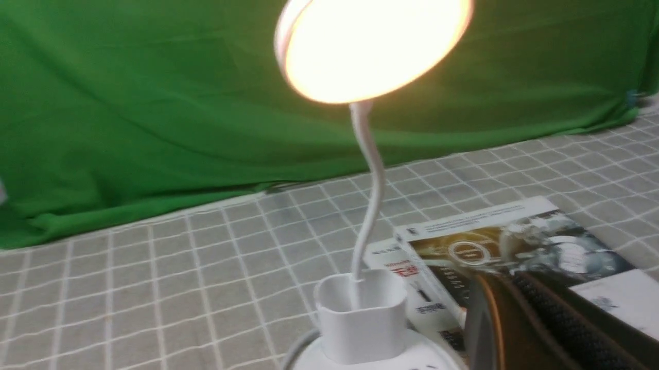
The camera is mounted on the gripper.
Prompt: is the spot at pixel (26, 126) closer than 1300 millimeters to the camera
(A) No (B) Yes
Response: B

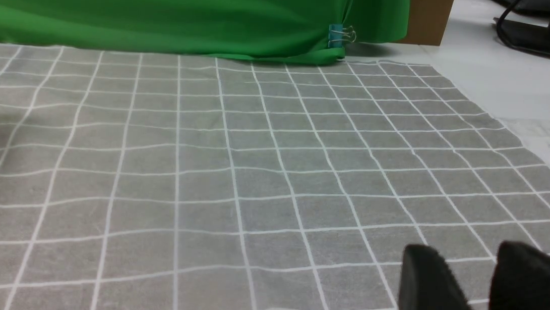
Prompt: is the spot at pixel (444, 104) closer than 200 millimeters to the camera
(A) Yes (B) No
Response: B

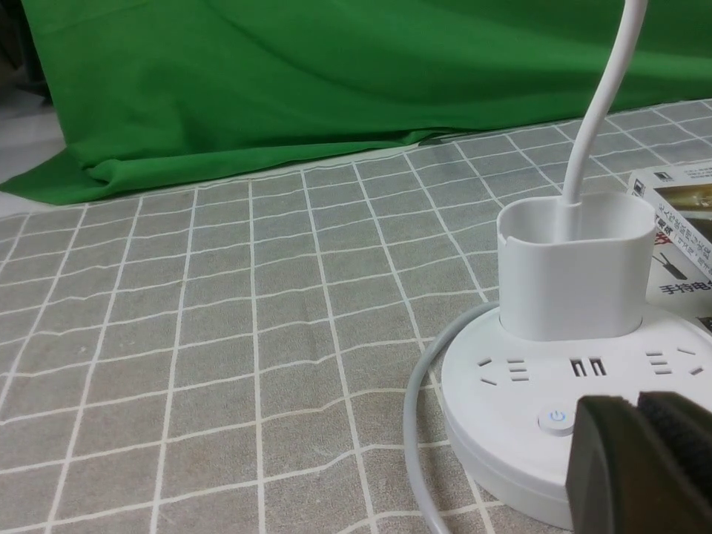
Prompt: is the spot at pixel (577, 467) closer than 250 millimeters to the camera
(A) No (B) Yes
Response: B

